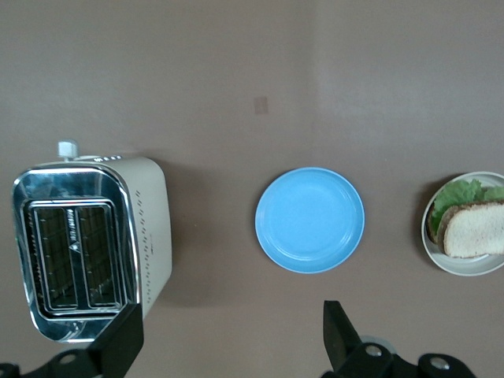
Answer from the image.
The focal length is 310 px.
### so where's the toaster relative to the camera? x, y, z please, in centimetres, axes x right, y down, z forward.
[-22.2, 5.8, 41.8]

### What is the position of the speckled bread slice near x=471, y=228 in centimetres, measured from the camera along the axes x right, y down, z forward?
[37.8, 6.3, 52.7]

